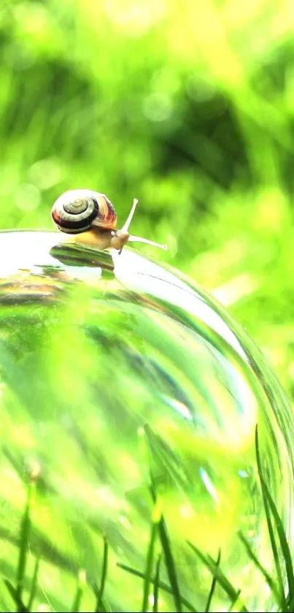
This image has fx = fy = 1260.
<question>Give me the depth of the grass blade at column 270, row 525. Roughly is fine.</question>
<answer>37 cm.</answer>
